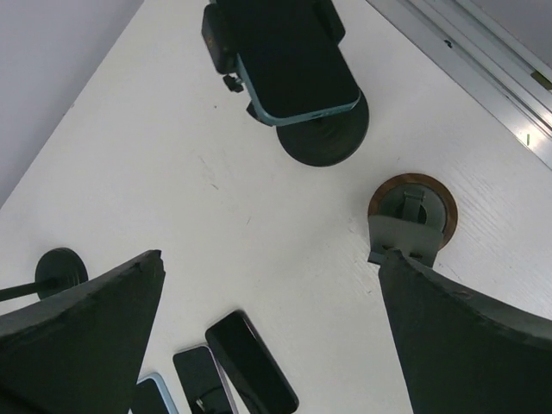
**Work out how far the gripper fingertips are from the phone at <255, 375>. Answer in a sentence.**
That's about 397 mm.

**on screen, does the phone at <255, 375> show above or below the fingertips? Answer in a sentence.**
In the 2D image, the phone at <255, 375> is below the fingertips.

